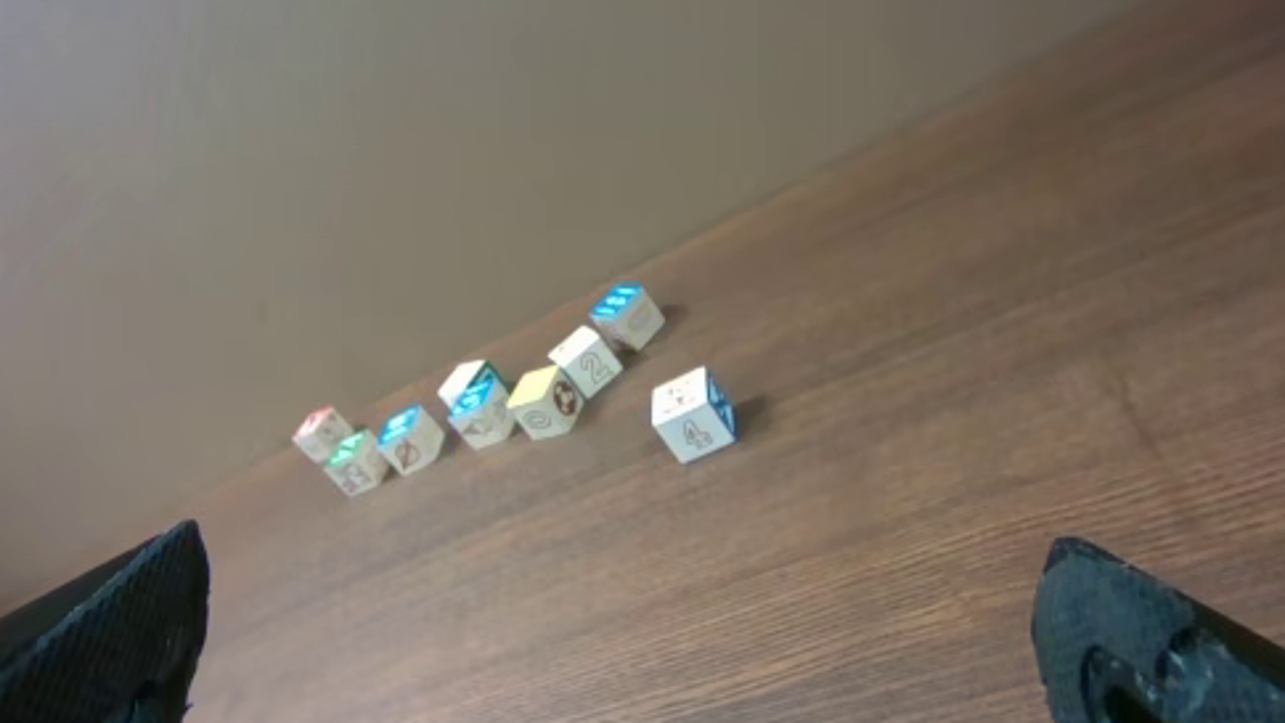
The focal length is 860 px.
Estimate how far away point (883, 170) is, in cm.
55.7
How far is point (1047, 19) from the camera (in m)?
0.56
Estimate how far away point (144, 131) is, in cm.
63.7
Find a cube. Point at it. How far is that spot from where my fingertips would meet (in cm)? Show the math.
Where the fingertips would meet: pixel (620, 578), depth ≈ 9.5 cm
Cube: pixel (692, 409), depth ≈ 40.8 cm
Ahead = object depth − fingertip depth = 40.8 − 9.5 = 31.3 cm
Right of the fingertips ≈ 3.3 cm
Down from the fingertips ≈ 3.4 cm
Distance = √(ahead² + right² + down²) = √(31.3² + 3.3² + 3.4²) = 31.7 cm
